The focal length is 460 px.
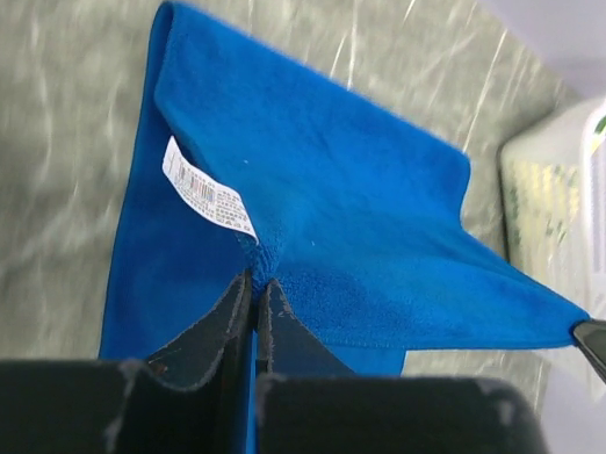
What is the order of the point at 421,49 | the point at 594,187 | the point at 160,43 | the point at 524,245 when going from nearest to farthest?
1. the point at 160,43
2. the point at 421,49
3. the point at 524,245
4. the point at 594,187

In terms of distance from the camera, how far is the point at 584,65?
23.49 inches

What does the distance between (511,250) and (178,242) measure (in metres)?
0.44

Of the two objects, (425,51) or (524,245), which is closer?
(425,51)

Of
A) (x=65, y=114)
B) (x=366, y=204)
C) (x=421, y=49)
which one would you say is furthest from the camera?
(x=421, y=49)

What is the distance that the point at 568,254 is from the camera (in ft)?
1.60

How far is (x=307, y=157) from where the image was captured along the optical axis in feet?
1.04

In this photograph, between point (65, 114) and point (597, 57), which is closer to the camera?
point (65, 114)

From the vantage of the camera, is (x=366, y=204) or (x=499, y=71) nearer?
(x=366, y=204)

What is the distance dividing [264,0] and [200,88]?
0.09 meters

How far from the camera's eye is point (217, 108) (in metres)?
0.27

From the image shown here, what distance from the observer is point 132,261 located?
26.0 cm

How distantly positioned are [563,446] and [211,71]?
2.595ft

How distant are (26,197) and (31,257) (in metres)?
0.03

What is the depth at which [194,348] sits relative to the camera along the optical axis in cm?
8.4

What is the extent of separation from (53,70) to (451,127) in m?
0.37

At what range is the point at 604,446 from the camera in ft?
2.29

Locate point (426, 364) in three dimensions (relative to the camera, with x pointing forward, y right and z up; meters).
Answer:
(0.490, 0.131, -0.146)

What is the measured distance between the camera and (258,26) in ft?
1.00

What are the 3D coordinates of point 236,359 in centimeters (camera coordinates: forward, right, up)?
(8.2, -1.2, -2.4)

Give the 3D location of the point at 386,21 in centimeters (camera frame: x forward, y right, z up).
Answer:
(38.6, 6.9, 17.3)

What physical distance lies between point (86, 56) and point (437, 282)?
0.26m

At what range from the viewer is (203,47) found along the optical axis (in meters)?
0.27
